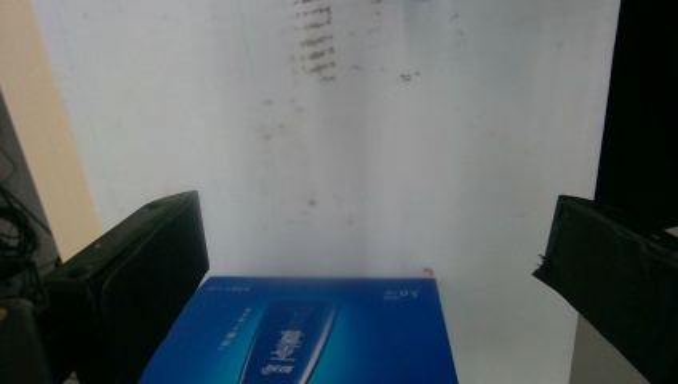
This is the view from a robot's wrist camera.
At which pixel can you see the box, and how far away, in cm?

x=320, y=332, 28.2 cm

